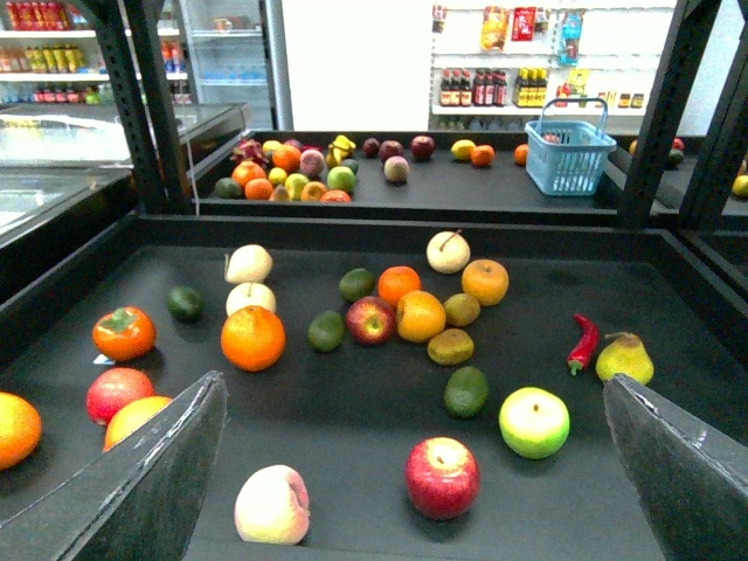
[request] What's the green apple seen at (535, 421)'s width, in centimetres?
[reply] ~8.5 cm
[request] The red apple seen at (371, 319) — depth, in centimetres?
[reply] ~74.7 cm
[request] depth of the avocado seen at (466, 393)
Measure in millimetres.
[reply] ~619 mm
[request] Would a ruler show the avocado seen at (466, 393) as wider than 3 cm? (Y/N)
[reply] Y
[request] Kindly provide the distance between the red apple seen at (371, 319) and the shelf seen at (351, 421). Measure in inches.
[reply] ~6.9 in
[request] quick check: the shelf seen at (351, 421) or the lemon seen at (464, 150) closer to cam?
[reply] the shelf
